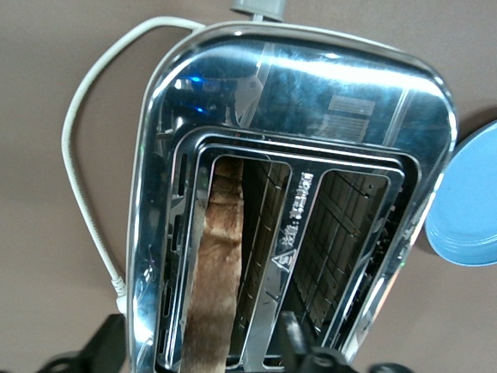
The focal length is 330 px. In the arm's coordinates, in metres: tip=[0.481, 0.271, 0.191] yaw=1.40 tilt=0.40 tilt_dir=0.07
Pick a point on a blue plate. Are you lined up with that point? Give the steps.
Blue plate: pixel (461, 219)
Going straight down, the gripper lands at: (204, 325)
Gap right in the picture ≈ 0.321 m
Gap up in the picture ≈ -0.082 m, after correcting for the viewing angle (in raw pixels, the point is above the landing spot)
Picture right, in the arm's axes = (cos(yaw), sin(yaw)) = (cos(1.40), sin(1.40)) = (0.170, 0.985)
Picture up, in the arm's axes = (-sin(yaw), cos(yaw)) = (-0.985, 0.170)
Move = gap right * picture right + gap up * picture up = 0.321 * (0.170, 0.985) + (-0.082) * (-0.985, 0.170) = (0.135, 0.302) m
Target = tip + move = (0.481, 0.271) + (0.135, 0.302) = (0.616, 0.573) m
Length of the move = sqrt(0.135^2 + 0.302^2) = 0.331 m
Lined up (within 0.02 m)? 0.331 >= 0.02, so no
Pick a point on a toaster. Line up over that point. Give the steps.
Toaster: pixel (339, 123)
Going straight down, the gripper lands at: (204, 325)
Gap right in the picture ≈ 0.064 m
Gap up in the picture ≈ 0.093 m
Picture right, in the arm's axes = (cos(yaw), sin(yaw)) = (cos(1.40), sin(1.40)) = (0.170, 0.985)
Picture up, in the arm's axes = (-sin(yaw), cos(yaw)) = (-0.985, 0.170)
Move = gap right * picture right + gap up * picture up = 0.064 * (0.170, 0.985) + 0.093 * (-0.985, 0.170) = (-0.081, 0.079) m
Target = tip + move = (0.481, 0.271) + (-0.081, 0.079) = (0.400, 0.350) m
Length of the move = sqrt((-0.081)^2 + 0.079^2) = 0.113 m
Lined up already (within 0.02 m)? 0.113 >= 0.02, so no
